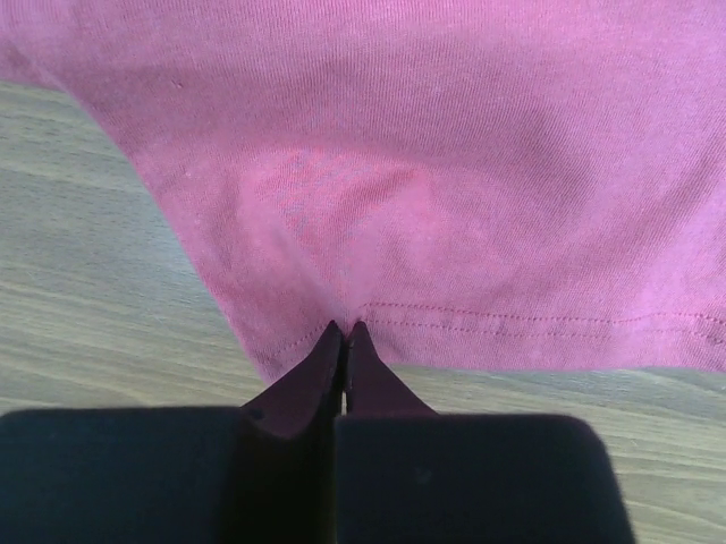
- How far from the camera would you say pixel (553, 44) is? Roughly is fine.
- 12 centimetres
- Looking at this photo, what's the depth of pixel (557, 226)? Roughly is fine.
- 14 centimetres
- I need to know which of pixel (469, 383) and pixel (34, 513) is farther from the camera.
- pixel (469, 383)
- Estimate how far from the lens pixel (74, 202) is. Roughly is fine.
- 14 centimetres
